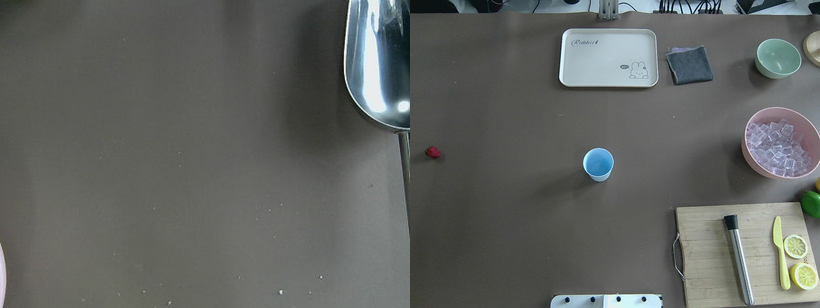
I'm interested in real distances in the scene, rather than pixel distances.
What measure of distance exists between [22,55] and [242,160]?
0.23 meters

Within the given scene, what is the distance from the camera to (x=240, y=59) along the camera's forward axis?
14.65 inches

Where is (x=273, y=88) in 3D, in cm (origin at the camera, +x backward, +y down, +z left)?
(-36.9, -5.8, -6.1)

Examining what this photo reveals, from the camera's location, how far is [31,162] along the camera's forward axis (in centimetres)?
39.1

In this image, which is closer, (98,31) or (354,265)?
(354,265)

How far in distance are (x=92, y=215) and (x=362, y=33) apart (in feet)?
0.93

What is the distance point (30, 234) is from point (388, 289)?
0.32 metres

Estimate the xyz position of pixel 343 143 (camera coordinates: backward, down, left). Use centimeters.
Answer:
(-36.2, -0.9, -12.2)

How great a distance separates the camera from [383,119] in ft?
1.06

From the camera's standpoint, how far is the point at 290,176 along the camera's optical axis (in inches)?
14.41

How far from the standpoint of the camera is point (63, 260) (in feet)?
1.27

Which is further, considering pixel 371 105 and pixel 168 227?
pixel 168 227

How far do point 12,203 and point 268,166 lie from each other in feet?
0.77

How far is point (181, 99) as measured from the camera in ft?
1.24

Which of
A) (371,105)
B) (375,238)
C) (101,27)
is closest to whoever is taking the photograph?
(371,105)

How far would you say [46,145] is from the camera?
390 millimetres

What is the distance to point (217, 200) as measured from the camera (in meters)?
0.37

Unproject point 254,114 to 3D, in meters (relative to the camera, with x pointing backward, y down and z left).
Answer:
(-0.370, -0.035, -0.044)

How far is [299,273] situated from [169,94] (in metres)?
0.19

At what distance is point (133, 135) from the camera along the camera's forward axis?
38.1cm

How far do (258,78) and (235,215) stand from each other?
0.404ft

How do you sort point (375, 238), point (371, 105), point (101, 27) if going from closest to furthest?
1. point (371, 105)
2. point (375, 238)
3. point (101, 27)
